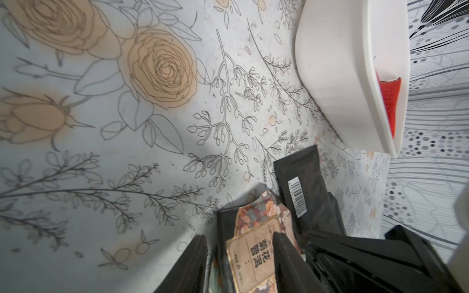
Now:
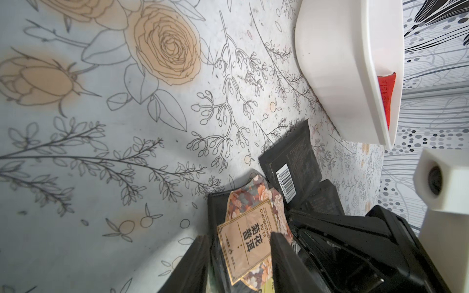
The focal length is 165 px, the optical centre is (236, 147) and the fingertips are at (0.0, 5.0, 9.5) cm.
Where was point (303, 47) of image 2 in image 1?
[304, 58]
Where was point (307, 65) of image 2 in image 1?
[308, 76]
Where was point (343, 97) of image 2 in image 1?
[346, 108]
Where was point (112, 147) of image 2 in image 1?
[106, 177]
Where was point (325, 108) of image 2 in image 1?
[327, 116]
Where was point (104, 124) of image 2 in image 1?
[97, 154]
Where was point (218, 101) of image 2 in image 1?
[216, 120]
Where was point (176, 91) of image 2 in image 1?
[172, 114]
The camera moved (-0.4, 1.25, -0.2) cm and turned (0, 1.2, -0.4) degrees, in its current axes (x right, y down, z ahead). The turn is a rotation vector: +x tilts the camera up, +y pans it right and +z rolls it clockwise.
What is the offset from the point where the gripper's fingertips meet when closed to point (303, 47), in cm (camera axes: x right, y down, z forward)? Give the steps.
In image 1: (304, 58)
Lens distortion: small
Without the rotation = (304, 58) rotated by (0, -1.2, 0.4) degrees = (301, 59)
Parallax in y = 59 - 47 = 12 px
Pixels from centre = 59 - 147 = -88 px
Depth = (focal length * move down - pixels from centre * move ahead) / parallax = (165 * 1.25 - (-88) * (-0.2)) / 12 = (206.25 - 17.6) / 12 = 188.65 / 12 = 15.7 cm
Right of the camera ~ 6.4 cm
Down from the camera ~ -9.0 cm
Offset = (right, down, depth) - fingertips = (6.4, -9.0, 15.7) - (0.0, 5.0, 9.5) = (6.4, -14.0, 6.2) cm
Would closing now pinch that exact spot? no
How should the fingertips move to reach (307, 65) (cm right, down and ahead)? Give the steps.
In image 1: (308, 76)
Lens distortion: small
Without the rotation = (308, 76) rotated by (0, -1.2, 0.4) degrees = (304, 77)
Parallax in y = 77 - 65 = 12 px
Pixels from centre = 77 - 147 = -70 px
Depth = (focal length * move down - pixels from centre * move ahead) / parallax = (165 * 1.25 - (-70) * (-0.2)) / 12 = (206.25 - 14) / 12 = 192.25 / 12 = 16.0 cm
Right of the camera ~ 6.9 cm
Down from the camera ~ -7.5 cm
Offset = (right, down, depth) - fingertips = (6.9, -7.5, 16.0) - (0.0, 5.0, 9.5) = (6.9, -12.5, 6.5) cm
Would closing now pinch that exact spot? no
